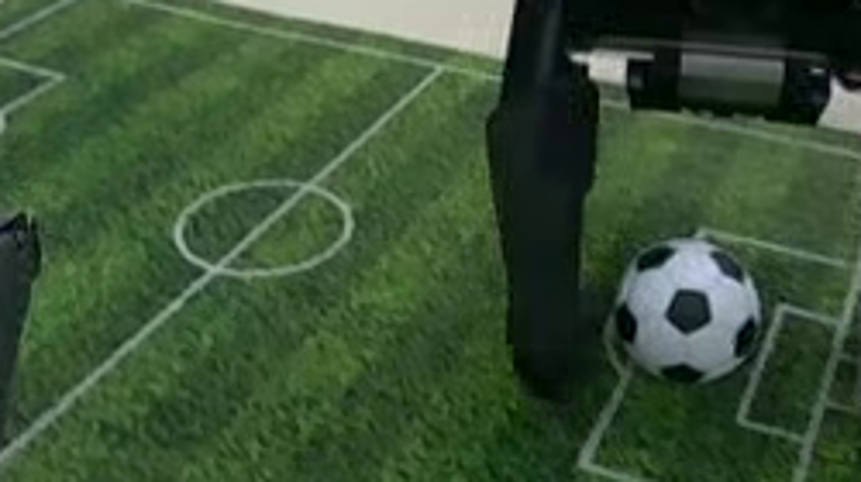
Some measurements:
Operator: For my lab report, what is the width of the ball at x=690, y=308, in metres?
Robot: Probably around 0.023 metres.
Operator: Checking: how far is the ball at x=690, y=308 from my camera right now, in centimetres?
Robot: I'd say 21.6 centimetres.
